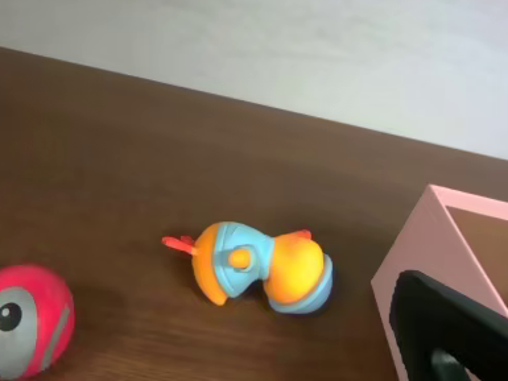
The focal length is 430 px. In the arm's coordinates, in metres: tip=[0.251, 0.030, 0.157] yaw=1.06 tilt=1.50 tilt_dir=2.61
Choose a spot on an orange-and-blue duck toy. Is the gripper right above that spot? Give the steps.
Orange-and-blue duck toy: pixel (239, 256)
Going straight down, the gripper lands: below the image
Gap right in the image ~ 0.056 m
Gap up in the image ~ 0.141 m
Image right, in the arm's axes = (cos(yaw), sin(yaw)) = (cos(1.06), sin(1.06)) = (0.489, 0.872)
Image up, in the arm's axes = (-sin(yaw), cos(yaw)) = (-0.872, 0.489)
Move = gap right * image right + gap up * image up = 0.056 * (0.489, 0.872) + 0.141 * (-0.872, 0.489) = (-0.096, 0.118) m
Target = tip + move = (0.251, 0.030) + (-0.096, 0.118) = (0.155, 0.148) m
Distance to move = sqrt((-0.096)**2 + 0.118**2) = 0.152 m
Lined up (within 0.02 m)? 0.152 >= 0.02, so no
